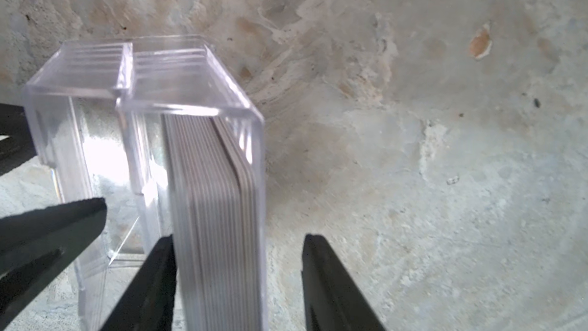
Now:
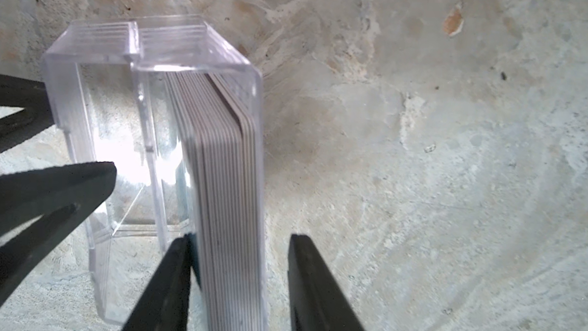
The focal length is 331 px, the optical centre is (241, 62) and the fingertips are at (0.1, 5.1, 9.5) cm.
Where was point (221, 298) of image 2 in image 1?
out of view
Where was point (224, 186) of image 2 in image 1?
[220, 246]
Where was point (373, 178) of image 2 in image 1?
[389, 210]
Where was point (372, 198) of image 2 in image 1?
[388, 232]
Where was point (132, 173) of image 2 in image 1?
[129, 199]
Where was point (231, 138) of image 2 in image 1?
[228, 193]
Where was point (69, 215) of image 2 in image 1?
[53, 259]
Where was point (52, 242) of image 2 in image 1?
[34, 290]
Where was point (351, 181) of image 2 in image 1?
[364, 213]
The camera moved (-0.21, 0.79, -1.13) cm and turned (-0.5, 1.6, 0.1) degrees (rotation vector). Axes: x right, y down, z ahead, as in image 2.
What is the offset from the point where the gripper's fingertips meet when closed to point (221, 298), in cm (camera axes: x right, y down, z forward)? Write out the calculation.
In image 1: out of view, so can't triangulate
Depth ≈ 8.9 cm
Right of the camera ≈ -0.5 cm
Down from the camera ≈ 5.9 cm
From the fingertips = (right, down, depth) - fingertips = (-0.5, 5.9, 8.9) - (0.1, 5.1, 9.5) = (-0.6, 0.8, -0.6) cm
Is that point where the fingertips would close? yes
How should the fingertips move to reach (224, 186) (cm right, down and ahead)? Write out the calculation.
In image 1: (220, 246)
Lens distortion: small
Corrected for the turn = (220, 246) rotated by (0.5, -1.6, -0.1) degrees = (211, 243)
Parallax in y = 243 - 186 = 57 px
Pixels from centre = 243 - 62 = 181 px
Depth = (focal length × move down - pixels from centre × move ahead) / parallax = (331 × 0.79 - 181 × (-1.13)) / 57 = (261.49 - (-204.53)) / 57 = 466.02 / 57 = 8.2 cm
Right of the camera ≈ -0.4 cm
Down from the camera ≈ 2.8 cm
From the fingertips = (right, down, depth) - fingertips = (-0.4, 2.8, 8.2) - (0.1, 5.1, 9.5) = (-0.5, -2.3, -1.3) cm
Is that point where the fingertips would close? no
